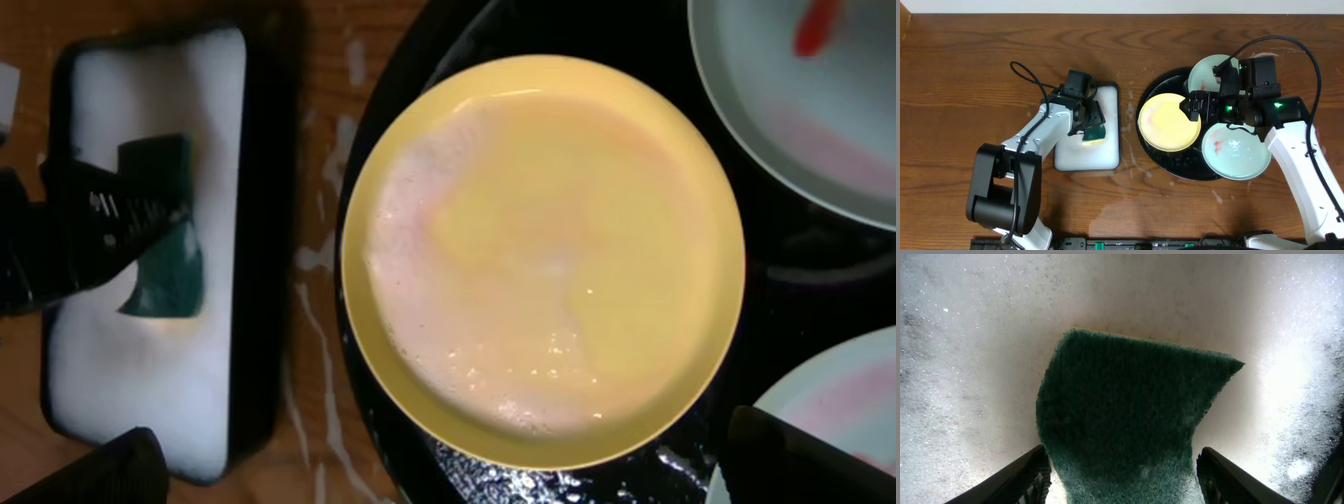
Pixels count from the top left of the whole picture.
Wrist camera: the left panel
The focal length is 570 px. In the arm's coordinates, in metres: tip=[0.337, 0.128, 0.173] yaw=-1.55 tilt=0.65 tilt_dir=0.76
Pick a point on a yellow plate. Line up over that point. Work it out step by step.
Yellow plate: at (547, 260)
Spot straight below the gripper: (611, 348)
Gap right in the picture ≈ -0.028 m
Gap up in the picture ≈ 0.040 m
Picture right, in the arm's axes = (cos(yaw), sin(yaw)) = (cos(-1.55), sin(-1.55)) = (0.021, -1.000)
Picture up, in the arm's axes = (-sin(yaw), cos(yaw)) = (1.000, 0.021)
Move = gap right × picture right + gap up × picture up = -0.028 × (0.021, -1.000) + 0.040 × (1.000, 0.021) = (0.039, 0.029) m
Goal = tip + move = (0.337, 0.128) + (0.039, 0.029) = (0.376, 0.157) m
Distance to move = √(0.039² + 0.029²) = 0.049 m
Lined up to begin with (within 0.02 m)? 0.049 ≥ 0.02, so no
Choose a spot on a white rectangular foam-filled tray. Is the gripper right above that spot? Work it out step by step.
White rectangular foam-filled tray: at (179, 418)
Spot straight below the gripper: (611, 348)
Gap right in the picture ≈ -0.248 m
Gap up in the picture ≈ -0.055 m
Picture right, in the arm's axes = (cos(yaw), sin(yaw)) = (cos(-1.55), sin(-1.55)) = (0.021, -1.000)
Picture up, in the arm's axes = (-sin(yaw), cos(yaw)) = (1.000, 0.021)
Move = gap right × picture right + gap up × picture up = -0.248 × (0.021, -1.000) + (-0.055) × (1.000, 0.021) = (-0.060, 0.247) m
Goal = tip + move = (0.337, 0.128) + (-0.060, 0.247) = (0.277, 0.375) m
Distance to move = √((-0.060)² + 0.247²) = 0.254 m
Lined up (within 0.02 m)? 0.254 ≥ 0.02, so no
